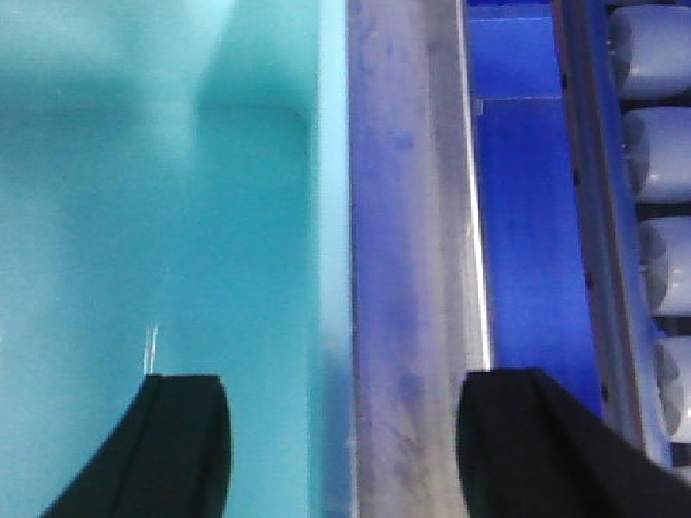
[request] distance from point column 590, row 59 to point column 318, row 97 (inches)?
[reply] 5.0 in.
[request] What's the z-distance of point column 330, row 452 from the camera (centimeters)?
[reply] 11.7 cm.
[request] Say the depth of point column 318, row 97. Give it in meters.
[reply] 0.132 m.
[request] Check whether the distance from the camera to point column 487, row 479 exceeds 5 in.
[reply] No.
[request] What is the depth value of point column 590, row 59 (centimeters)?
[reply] 22.4 cm.
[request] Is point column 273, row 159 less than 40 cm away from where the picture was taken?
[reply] Yes.
